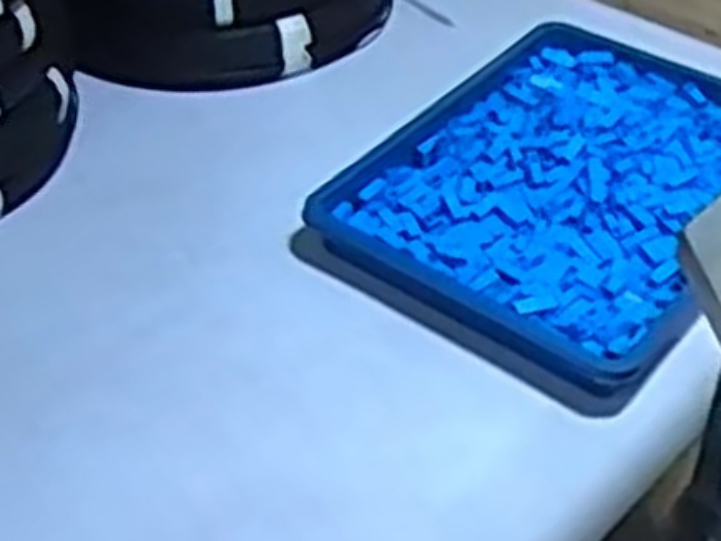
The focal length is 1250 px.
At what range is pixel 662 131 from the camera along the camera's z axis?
88.7 cm

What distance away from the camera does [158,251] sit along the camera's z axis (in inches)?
32.19

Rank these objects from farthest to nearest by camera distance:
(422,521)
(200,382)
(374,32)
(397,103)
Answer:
(374,32)
(397,103)
(200,382)
(422,521)

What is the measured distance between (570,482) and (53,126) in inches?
15.97

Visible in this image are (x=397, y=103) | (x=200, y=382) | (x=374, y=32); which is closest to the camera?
(x=200, y=382)

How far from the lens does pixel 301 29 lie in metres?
0.949

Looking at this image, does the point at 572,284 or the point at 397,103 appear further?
the point at 397,103

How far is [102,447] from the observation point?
68.7cm

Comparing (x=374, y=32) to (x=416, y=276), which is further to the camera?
(x=374, y=32)

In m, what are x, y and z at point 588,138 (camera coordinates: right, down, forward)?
(0.159, -0.093, 0.884)

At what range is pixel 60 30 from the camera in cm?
91.6

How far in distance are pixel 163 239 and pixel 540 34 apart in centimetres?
34.8

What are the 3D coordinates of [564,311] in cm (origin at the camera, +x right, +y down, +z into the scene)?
(12.1, 2.4, 76.4)

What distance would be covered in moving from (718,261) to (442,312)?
0.300 m

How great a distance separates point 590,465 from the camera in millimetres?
693

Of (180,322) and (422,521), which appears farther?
(180,322)

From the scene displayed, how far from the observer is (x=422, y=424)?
2.332 feet

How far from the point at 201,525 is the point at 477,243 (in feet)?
0.910

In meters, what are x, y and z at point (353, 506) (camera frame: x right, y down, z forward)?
(-0.005, 0.124, 0.668)

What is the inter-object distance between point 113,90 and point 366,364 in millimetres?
332

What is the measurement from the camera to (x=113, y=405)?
2.333ft

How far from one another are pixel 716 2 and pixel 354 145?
1.470ft

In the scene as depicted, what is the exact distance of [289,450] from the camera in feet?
2.277
